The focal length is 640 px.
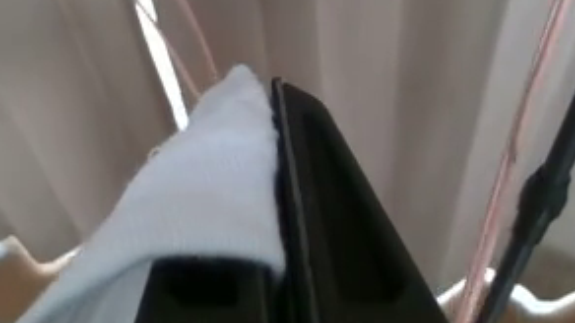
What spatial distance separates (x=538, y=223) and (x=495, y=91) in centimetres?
28.8

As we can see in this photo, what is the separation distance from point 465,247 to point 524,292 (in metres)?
0.269

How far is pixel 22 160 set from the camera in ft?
3.576

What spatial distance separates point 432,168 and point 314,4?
399mm

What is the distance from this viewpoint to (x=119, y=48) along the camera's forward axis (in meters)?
0.821

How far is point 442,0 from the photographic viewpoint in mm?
754

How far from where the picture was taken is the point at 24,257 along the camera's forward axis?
4.859 feet

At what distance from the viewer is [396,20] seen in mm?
805

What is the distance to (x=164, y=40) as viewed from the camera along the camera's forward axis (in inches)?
30.83

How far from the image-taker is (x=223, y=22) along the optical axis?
2.616 ft

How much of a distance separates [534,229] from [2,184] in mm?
939

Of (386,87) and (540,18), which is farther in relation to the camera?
(386,87)

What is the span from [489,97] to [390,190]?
0.343 m

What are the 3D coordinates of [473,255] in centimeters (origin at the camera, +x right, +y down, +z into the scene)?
(33.1, 16.7, 121.5)

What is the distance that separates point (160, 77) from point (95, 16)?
12.6 cm

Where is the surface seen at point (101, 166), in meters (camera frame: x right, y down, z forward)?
(-0.322, 0.009, 1.086)

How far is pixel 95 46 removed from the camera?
32.96 inches

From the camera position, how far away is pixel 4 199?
3.932 feet

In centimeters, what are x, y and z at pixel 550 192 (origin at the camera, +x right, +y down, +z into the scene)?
(20.5, 2.3, 53.4)
